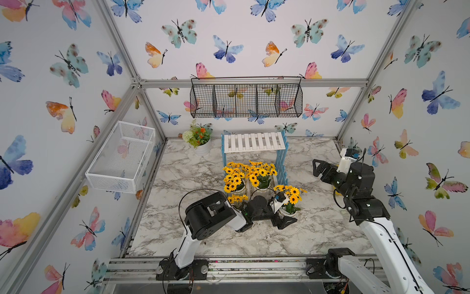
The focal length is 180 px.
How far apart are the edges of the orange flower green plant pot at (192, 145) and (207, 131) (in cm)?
11.4
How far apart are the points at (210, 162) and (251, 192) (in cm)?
32.1
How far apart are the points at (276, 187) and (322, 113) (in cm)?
62.6
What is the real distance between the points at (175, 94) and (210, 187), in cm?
55.2
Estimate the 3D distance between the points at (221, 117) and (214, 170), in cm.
33.2
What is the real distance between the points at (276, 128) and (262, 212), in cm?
64.5
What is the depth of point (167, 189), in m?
0.993
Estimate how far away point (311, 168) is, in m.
1.081
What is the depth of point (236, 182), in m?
0.795
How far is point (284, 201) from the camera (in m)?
0.756
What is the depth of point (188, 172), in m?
1.064
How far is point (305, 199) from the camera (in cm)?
96.4
